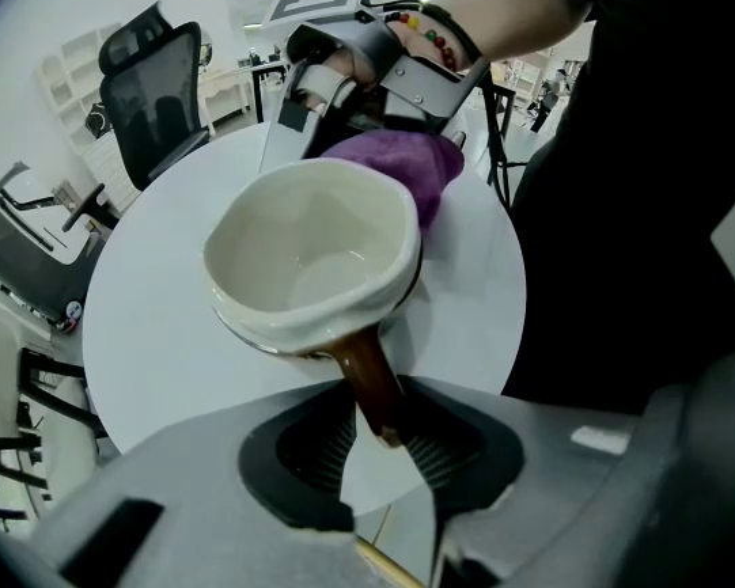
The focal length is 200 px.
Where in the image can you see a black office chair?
(152,86)

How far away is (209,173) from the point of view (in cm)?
21.8

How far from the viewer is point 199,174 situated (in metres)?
0.217

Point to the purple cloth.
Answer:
(400,166)

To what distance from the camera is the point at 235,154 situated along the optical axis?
9.44 inches

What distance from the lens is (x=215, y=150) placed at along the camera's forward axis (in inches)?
9.66
